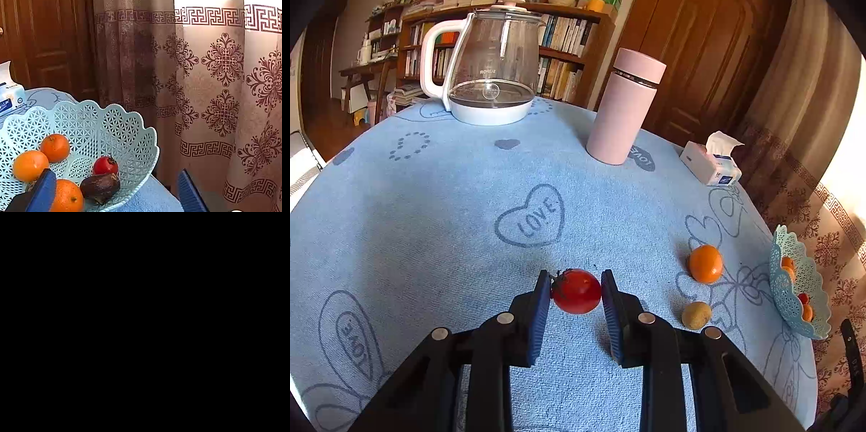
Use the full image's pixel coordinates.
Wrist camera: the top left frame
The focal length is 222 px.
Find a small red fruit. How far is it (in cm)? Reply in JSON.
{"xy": [105, 165], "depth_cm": 23.9}
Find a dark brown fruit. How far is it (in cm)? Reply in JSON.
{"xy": [99, 186], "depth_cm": 19.9}
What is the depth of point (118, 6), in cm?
83.3
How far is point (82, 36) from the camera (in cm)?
125.5
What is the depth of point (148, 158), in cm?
22.3
